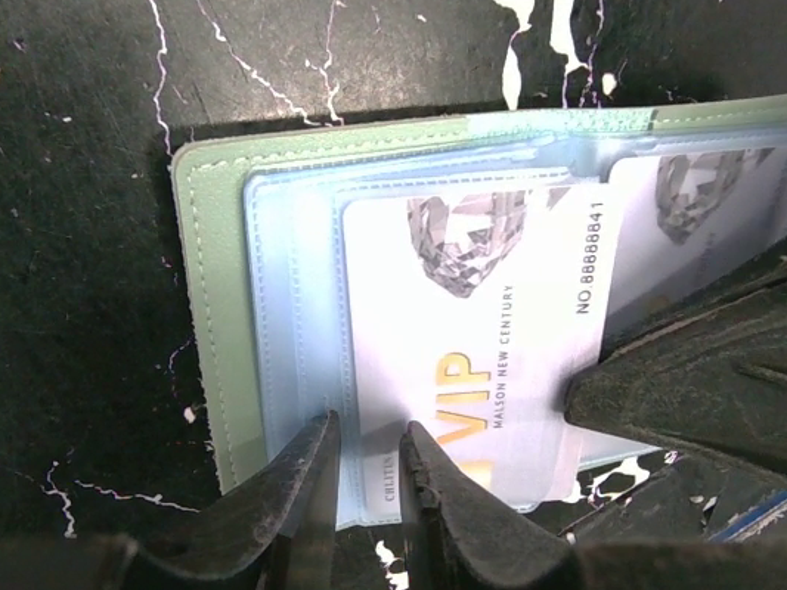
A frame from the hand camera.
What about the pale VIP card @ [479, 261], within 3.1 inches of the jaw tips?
Yes.

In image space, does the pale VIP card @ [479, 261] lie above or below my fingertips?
Above.

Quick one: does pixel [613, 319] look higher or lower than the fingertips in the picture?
Higher.

